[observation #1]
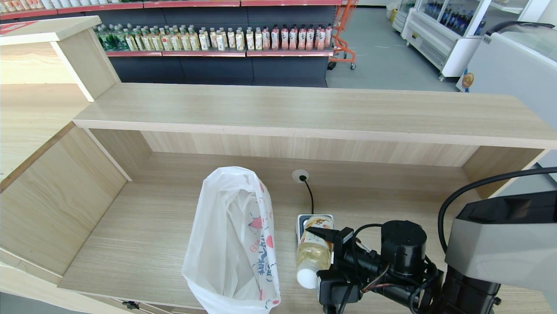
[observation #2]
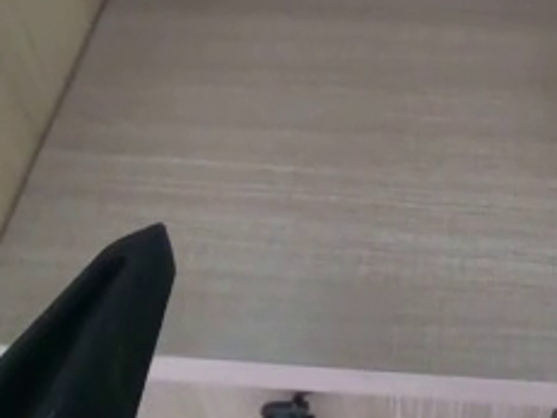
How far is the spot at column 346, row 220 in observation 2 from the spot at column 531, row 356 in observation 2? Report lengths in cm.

around 13.0 cm

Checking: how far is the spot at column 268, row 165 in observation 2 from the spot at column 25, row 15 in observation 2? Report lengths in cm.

around 16.5 cm

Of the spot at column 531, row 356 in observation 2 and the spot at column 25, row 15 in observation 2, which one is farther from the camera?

the spot at column 25, row 15 in observation 2

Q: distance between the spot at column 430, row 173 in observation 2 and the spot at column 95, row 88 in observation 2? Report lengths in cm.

around 22.7 cm

